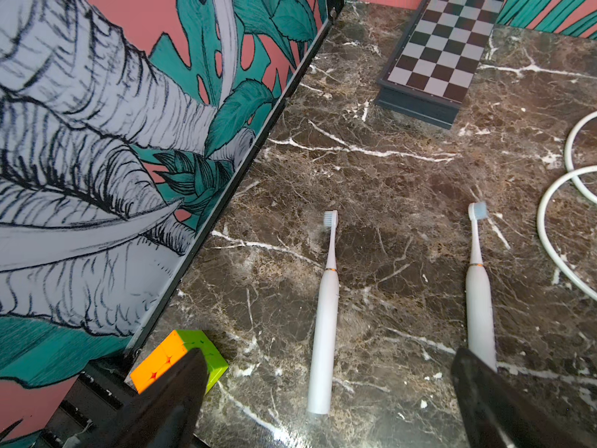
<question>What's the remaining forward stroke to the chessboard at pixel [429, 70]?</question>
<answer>around 0.365 m</answer>
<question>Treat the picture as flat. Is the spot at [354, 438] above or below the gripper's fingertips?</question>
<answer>below</answer>
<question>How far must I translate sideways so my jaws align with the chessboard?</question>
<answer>right: 0.153 m</answer>
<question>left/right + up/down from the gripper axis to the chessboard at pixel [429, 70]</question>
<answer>right: 0.153 m and up: 0.102 m</answer>
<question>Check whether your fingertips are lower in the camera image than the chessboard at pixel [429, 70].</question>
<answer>yes</answer>
